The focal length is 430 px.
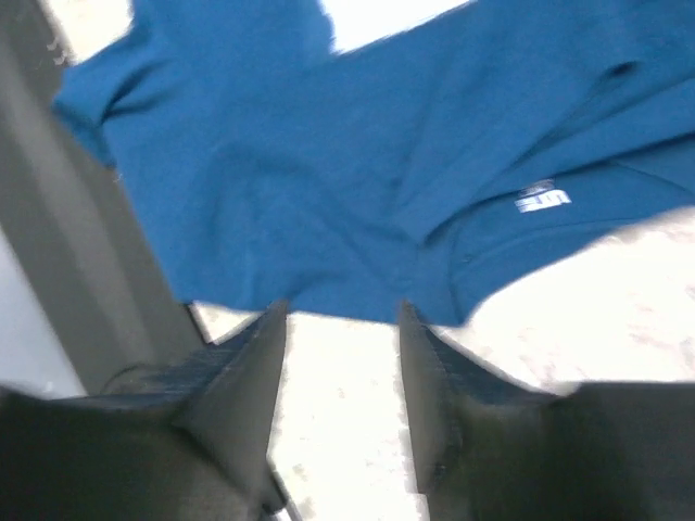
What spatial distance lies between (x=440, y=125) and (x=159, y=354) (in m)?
0.26

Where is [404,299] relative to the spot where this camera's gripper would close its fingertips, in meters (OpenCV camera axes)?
(0.036, 0.007, 0.119)

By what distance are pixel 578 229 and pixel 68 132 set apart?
35.2 centimetres

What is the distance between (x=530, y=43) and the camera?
229 mm

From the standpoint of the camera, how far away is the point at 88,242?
319 millimetres

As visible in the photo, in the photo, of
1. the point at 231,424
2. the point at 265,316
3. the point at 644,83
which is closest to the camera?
the point at 231,424

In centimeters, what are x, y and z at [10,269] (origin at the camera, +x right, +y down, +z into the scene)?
(-27.9, 0.9, 34.0)

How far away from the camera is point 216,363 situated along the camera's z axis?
9.0 centimetres

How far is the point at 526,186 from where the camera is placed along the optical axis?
9.63 inches

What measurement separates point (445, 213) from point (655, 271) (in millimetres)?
126

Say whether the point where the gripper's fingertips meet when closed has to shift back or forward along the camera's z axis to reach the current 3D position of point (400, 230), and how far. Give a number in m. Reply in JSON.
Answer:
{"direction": "forward", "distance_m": 0.116}

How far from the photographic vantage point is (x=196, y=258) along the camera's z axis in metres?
0.29

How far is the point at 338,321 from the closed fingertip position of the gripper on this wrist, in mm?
142

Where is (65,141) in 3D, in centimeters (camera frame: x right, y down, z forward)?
(-21.4, -8.6, 31.0)

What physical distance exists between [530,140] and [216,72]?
0.643ft

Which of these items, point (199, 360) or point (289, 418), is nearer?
point (199, 360)

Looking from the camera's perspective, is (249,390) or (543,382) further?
(543,382)

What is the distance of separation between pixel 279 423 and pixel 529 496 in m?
0.29

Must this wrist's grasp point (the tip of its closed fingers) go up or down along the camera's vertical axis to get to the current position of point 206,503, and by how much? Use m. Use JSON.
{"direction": "down", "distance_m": 0.026}

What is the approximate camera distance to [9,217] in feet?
1.09

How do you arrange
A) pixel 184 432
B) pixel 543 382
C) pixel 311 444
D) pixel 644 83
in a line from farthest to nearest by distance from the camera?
pixel 311 444
pixel 543 382
pixel 644 83
pixel 184 432

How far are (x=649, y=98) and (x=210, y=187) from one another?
259mm

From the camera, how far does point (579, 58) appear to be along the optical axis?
0.22m

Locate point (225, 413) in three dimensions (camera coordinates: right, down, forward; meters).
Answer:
(-0.025, 0.030, 0.083)

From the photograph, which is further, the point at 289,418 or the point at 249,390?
the point at 289,418

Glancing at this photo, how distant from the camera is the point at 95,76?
0.27 metres

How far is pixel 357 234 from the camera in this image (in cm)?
27.0
